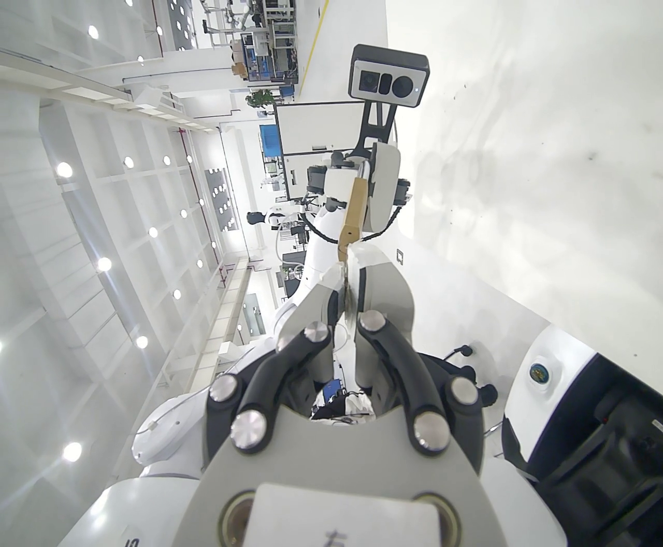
**Estimate the real-world distance between the surface at (116, 237) and the surface at (525, 396). No need to be exact.**
4.9 m

**How much farther than the surface at (525, 396) is the surface at (234, 98) from the camera? No need to be exact.**
4.7 m

**Give me the range from the camera to the surface at (122, 78). No need to be exact.**
3.7 m

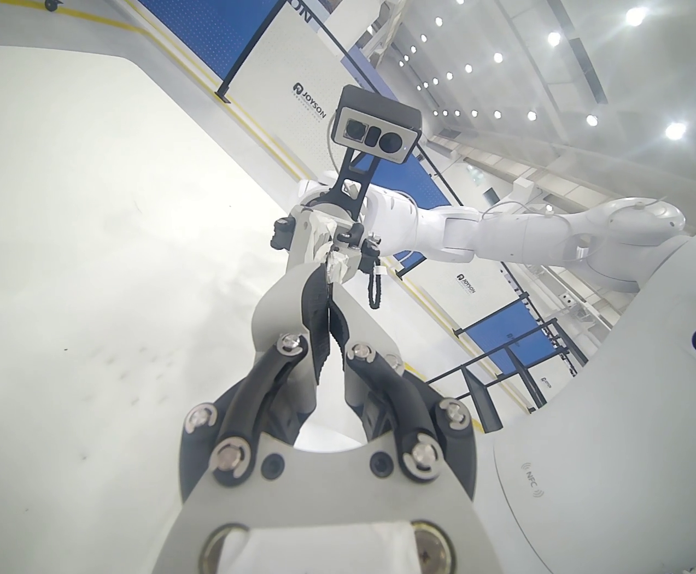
**Estimate the real-world distance between the surface at (597, 396) and the surface at (232, 302). No need to be exact.**
0.5 m

**How much farther than the surface at (270, 326) is the surface at (597, 396) from the camera? No need to be exact.**
0.2 m

**Give me the range from the camera to the surface at (380, 54). No need to be exact.**
5.9 m

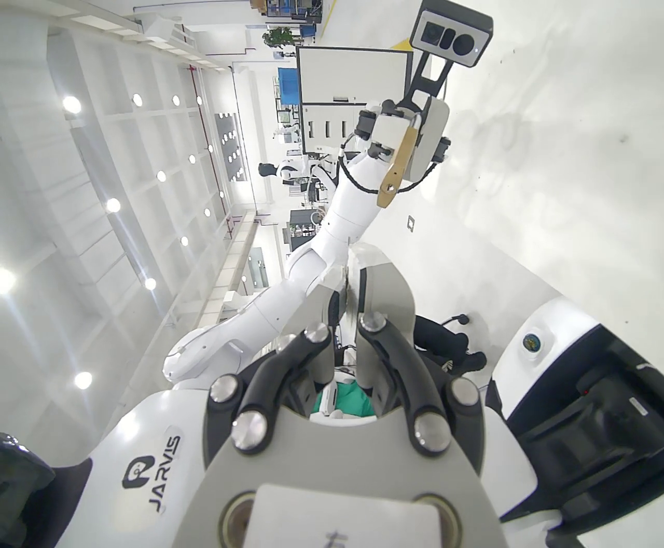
**Estimate the real-world distance between the surface at (79, 286) and the surface at (119, 182). No need to be exact.**
1.5 m

**How much farther than the surface at (551, 366) is the surface at (188, 105) from the camera? No need to be exact.**
4.5 m

**Give me the range from the camera to the surface at (119, 182). No need to be exact.**
3.3 m

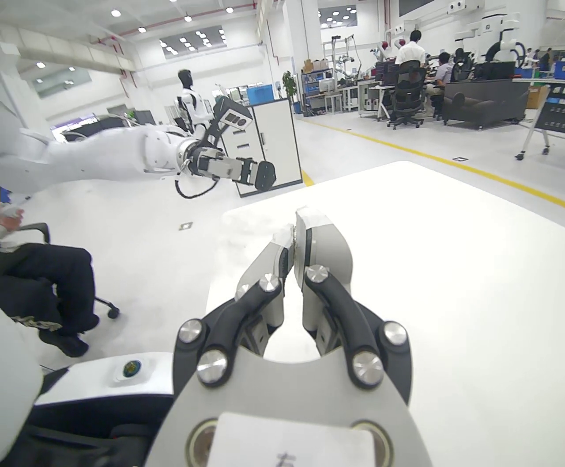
**Estimate the real-world distance between the surface at (182, 215) and the surface at (232, 33). No need to be exact.**
5.5 m

**How much farther than the surface at (333, 238) is the surface at (228, 203) from the camera? No need to be exact.**
2.2 m

**Give me the range from the camera to the surface at (348, 147). No need to be exact.**
3.2 m

